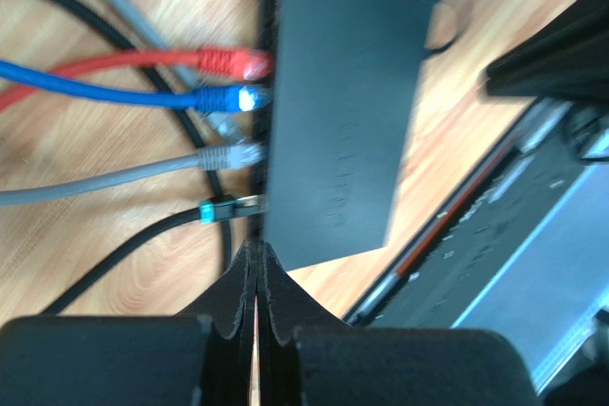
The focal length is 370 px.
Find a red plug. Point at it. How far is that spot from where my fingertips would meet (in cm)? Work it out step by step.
Where the fingertips would meet: at (257, 253), depth ≈ 14.9 cm
Red plug: at (242, 64), depth ≈ 17.0 cm
Ahead = object depth - fingertip depth = 17.0 - 14.9 = 2.1 cm
Right of the fingertips ≈ -0.7 cm
Down from the fingertips ≈ -8.5 cm
Distance = sqrt(ahead^2 + right^2 + down^2) = sqrt(2.1^2 + (-0.7)^2 + (-8.5)^2) = 8.8 cm
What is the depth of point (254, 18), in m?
0.182
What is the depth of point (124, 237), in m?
0.195
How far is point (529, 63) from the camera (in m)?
0.194
